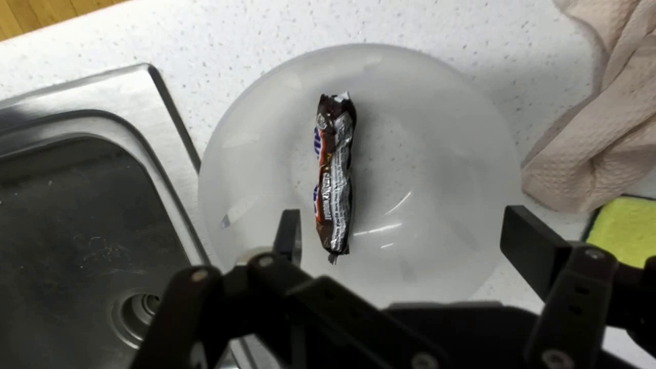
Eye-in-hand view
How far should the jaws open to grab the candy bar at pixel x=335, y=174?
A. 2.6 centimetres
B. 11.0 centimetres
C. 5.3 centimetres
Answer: A
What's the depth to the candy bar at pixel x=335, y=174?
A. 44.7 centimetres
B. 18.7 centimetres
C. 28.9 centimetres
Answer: C
